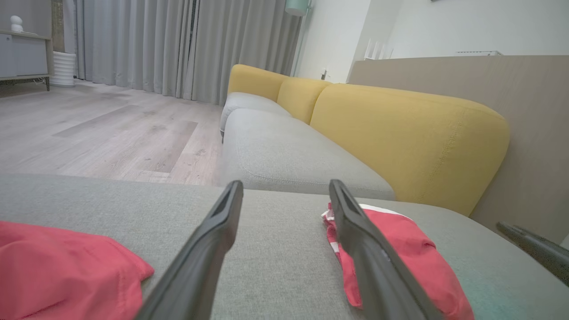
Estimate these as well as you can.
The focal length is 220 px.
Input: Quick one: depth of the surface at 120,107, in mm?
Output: ~2047 mm
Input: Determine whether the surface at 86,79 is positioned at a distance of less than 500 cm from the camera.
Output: yes
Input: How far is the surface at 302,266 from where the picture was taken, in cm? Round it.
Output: ~25 cm
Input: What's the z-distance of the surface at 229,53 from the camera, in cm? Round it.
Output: ~320 cm
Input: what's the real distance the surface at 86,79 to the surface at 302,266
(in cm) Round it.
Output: ~401 cm
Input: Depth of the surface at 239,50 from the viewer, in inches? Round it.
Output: ~126 in
